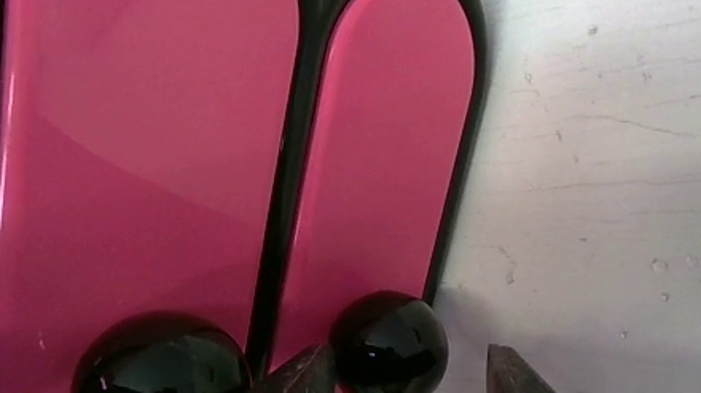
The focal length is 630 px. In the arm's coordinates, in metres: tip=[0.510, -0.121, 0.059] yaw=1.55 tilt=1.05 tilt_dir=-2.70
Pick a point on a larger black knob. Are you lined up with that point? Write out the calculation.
Larger black knob: pixel (156, 385)
Where the gripper would land, going straight down: (418, 356)
Gap right in the image ≈ -0.008 m
Gap up in the image ≈ -0.001 m
Image right, in the arm's axes = (cos(yaw), sin(yaw)) = (cos(1.55), sin(1.55)) = (0.021, 1.000)
Image up, in the arm's axes = (-sin(yaw), cos(yaw)) = (-1.000, 0.021)
Move = gap right × image right + gap up × image up = -0.008 × (0.021, 1.000) + (-0.001) × (-1.000, 0.021) = (0.001, -0.008) m
Target = tip + move = (0.510, -0.121) + (0.001, -0.008) = (0.511, -0.129) m
Distance to move = √(0.001² + (-0.008)²) = 0.008 m
Lined up (within 0.02 m)? 0.008 < 0.02, so yes
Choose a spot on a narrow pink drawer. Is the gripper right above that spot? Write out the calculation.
Narrow pink drawer: pixel (387, 139)
Where the gripper would land, going straight down: (418, 356)
Gap right in the image ≈ -0.006 m
Gap up in the image ≈ 0.053 m
Image right, in the arm's axes = (cos(yaw), sin(yaw)) = (cos(1.55), sin(1.55)) = (0.021, 1.000)
Image up, in the arm's axes = (-sin(yaw), cos(yaw)) = (-1.000, 0.021)
Move = gap right × image right + gap up × image up = -0.006 × (0.021, 1.000) + 0.053 × (-1.000, 0.021) = (-0.053, -0.005) m
Target = tip + move = (0.510, -0.121) + (-0.053, -0.005) = (0.457, -0.126) m
Distance to move = √((-0.053)² + (-0.005)²) = 0.053 m
Lined up (within 0.02 m)? 0.053 ≥ 0.02, so no
